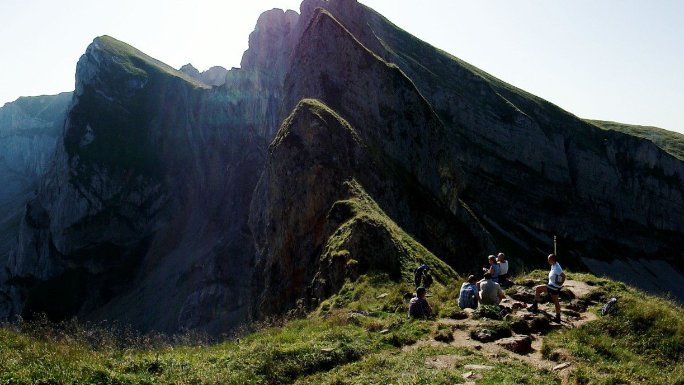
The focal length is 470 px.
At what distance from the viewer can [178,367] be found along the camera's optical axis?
38.5 ft

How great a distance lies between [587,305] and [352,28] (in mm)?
70002

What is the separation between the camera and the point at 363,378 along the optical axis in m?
10.8

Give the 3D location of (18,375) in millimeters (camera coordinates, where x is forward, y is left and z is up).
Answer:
(9812, 6210, -3532)

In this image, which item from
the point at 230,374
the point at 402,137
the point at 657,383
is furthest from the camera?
the point at 402,137

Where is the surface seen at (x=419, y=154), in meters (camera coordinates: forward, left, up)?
(48.96, -8.37, 4.05)

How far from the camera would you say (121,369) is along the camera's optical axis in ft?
36.6

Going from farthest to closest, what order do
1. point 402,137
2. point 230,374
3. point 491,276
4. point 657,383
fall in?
point 402,137 → point 491,276 → point 230,374 → point 657,383

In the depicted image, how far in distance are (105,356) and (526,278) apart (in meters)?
15.9

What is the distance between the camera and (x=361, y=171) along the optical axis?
112 feet

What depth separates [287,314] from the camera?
22.7 meters

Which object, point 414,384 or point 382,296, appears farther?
point 382,296

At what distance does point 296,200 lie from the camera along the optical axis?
33289 millimetres

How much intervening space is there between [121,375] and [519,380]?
8616 mm

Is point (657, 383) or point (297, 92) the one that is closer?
point (657, 383)

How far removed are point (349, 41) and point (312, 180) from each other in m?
22.7

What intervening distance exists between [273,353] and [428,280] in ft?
35.6

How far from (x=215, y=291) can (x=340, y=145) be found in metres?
54.5

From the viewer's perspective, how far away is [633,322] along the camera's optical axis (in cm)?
1342

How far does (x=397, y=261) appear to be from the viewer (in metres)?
23.6

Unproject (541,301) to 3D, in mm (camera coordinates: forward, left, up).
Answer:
(16773, -7398, -4010)

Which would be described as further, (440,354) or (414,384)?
(440,354)

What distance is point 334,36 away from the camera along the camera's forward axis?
48.8 m
